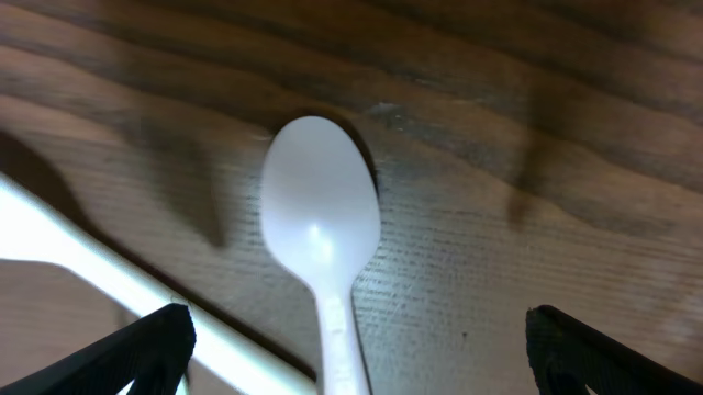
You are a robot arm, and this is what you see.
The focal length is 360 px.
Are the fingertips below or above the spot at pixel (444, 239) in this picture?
Below.
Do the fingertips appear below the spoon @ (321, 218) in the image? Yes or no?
Yes.
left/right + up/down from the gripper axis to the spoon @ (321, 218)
Left: 0.8 cm, up: 2.3 cm.
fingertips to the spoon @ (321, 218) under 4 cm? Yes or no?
Yes.
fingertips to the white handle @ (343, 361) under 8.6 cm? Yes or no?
Yes.
